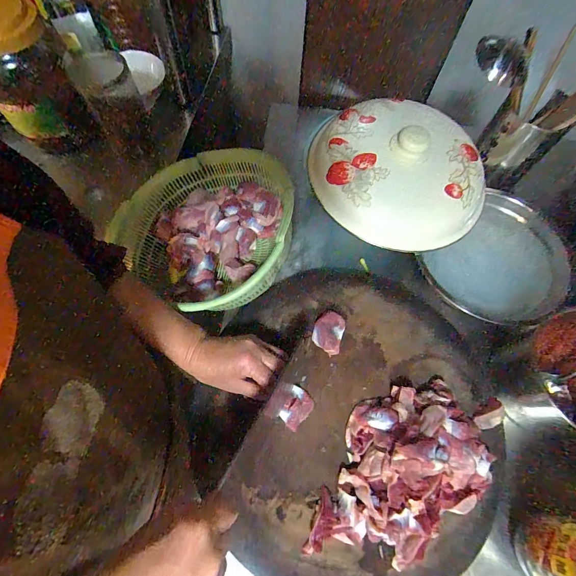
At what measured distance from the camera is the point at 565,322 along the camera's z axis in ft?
1.465

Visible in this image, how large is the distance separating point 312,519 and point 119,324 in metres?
0.304

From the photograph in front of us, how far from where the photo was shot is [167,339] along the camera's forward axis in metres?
0.385

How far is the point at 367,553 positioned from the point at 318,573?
58 mm

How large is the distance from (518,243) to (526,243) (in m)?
0.011

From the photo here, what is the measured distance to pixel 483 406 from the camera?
0.433 metres

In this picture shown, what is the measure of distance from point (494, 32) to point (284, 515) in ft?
2.022

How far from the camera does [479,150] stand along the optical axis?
0.542m

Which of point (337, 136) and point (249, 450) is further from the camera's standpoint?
point (337, 136)

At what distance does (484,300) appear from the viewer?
1.910 ft

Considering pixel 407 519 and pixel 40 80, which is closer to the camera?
pixel 407 519

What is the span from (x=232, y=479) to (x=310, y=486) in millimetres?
93

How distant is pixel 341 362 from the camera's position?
0.452m

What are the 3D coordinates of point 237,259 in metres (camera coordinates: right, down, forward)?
(-0.083, -0.047, 0.543)

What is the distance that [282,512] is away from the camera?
0.382 m

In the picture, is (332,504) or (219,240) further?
(219,240)

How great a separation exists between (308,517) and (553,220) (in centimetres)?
54.3

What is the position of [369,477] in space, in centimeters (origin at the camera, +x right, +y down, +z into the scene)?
(9.4, 21.8, 38.4)

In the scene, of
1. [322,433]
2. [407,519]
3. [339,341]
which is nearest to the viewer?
[407,519]

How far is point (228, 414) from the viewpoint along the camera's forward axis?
0.402 meters

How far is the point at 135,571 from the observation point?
0.722ft

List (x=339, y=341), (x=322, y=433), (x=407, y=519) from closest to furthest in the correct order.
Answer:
(x=407, y=519), (x=322, y=433), (x=339, y=341)

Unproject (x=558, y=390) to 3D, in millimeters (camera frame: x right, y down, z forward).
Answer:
(364, 137, 447)
